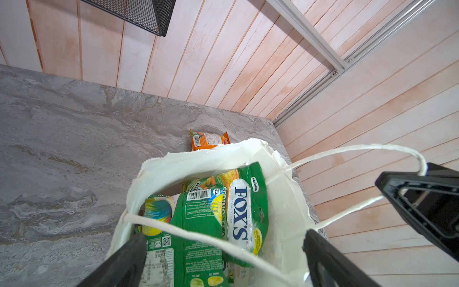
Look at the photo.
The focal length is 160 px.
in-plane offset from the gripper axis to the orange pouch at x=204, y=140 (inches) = 2.5 left, 4.6 down
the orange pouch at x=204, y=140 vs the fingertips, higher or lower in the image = higher
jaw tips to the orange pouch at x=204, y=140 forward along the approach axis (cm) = 37.9
